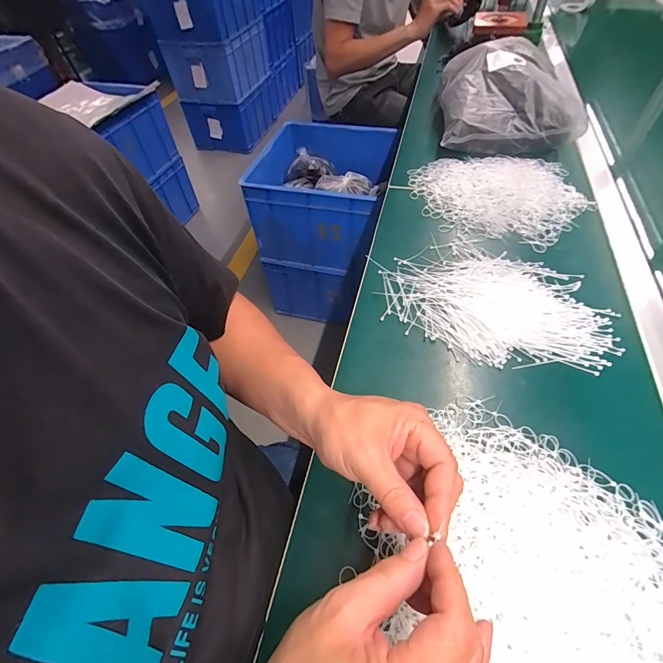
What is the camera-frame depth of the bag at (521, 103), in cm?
76.2
